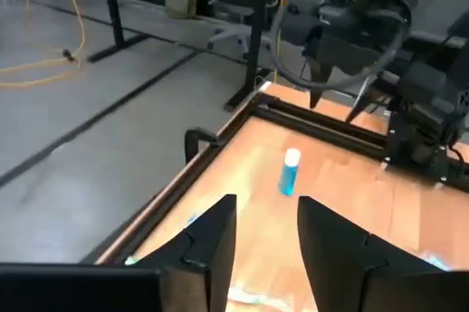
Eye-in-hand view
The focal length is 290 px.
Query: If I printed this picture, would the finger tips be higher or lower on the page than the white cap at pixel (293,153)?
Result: lower
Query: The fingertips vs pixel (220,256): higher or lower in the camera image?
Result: higher
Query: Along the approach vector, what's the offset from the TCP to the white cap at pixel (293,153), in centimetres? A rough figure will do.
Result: roughly 35 centimetres
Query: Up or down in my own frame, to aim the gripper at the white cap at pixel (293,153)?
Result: down
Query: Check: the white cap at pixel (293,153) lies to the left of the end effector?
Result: no
